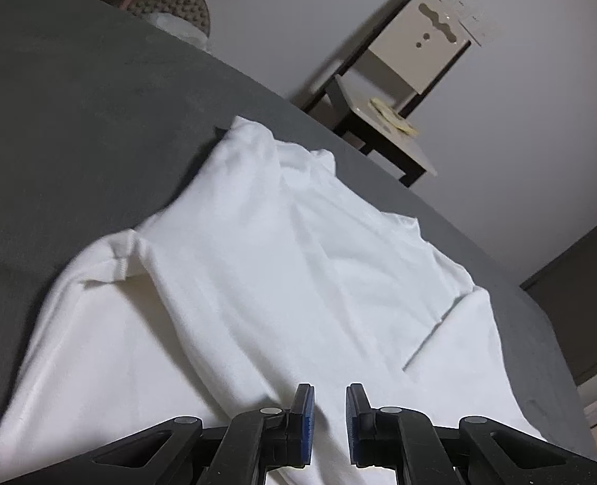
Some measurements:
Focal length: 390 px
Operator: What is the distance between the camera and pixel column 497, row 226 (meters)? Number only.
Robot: 2.144
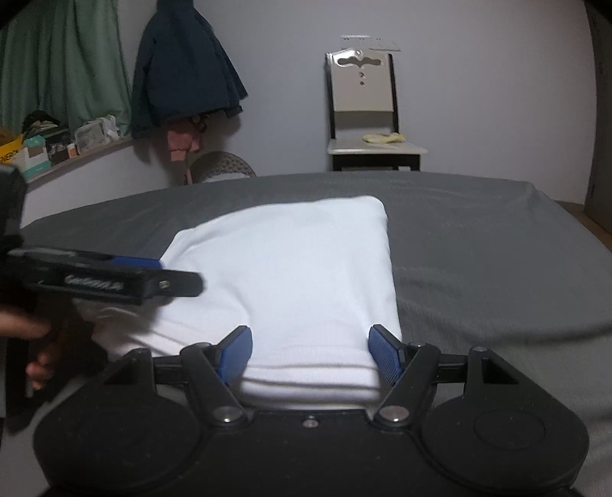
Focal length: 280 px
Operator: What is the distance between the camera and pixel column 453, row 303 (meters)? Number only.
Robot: 0.180
